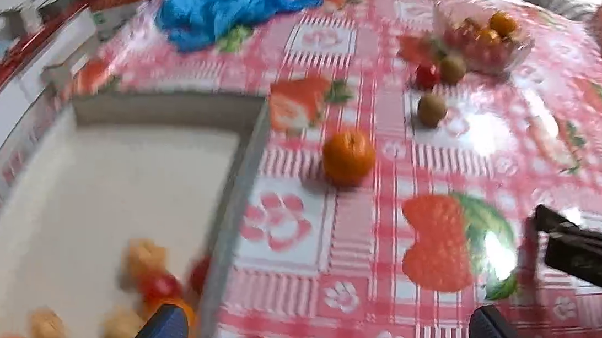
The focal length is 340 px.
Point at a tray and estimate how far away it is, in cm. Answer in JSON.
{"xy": [160, 167], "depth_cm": 24.3}
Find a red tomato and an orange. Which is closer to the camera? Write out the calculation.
Red tomato: pixel (157, 285), depth ≈ 17.0 cm
Orange: pixel (350, 157), depth ≈ 22.2 cm
Depths: 17.0 < 22.2
Closer: red tomato
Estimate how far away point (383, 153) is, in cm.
26.0
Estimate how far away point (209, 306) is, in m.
0.159
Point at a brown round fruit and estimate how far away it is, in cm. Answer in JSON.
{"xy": [433, 107], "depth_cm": 26.5}
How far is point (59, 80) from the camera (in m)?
1.145
